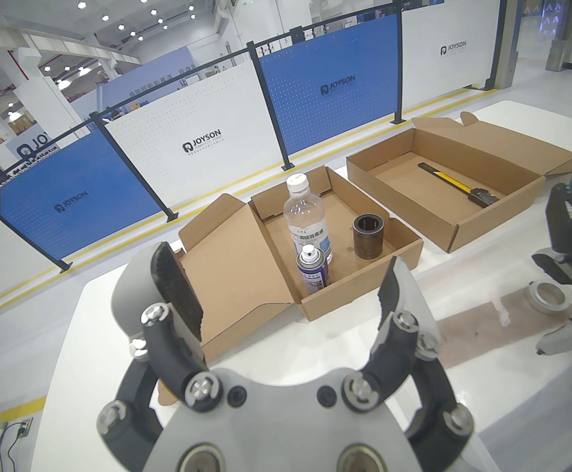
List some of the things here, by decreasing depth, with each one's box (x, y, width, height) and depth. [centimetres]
blue white barrier panel: [260, 14, 138, 140], 209.7 cm
blue white barrier panel: [0, 131, 160, 128], 207.9 cm
open cardboard box: [179, 167, 244, 193], 41.5 cm
dark metal cylinder: [353, 214, 31, 45], 37.9 cm
open cardboard box: [347, 112, 225, 140], 37.2 cm
clear plastic bottle: [283, 173, 49, 91], 31.9 cm

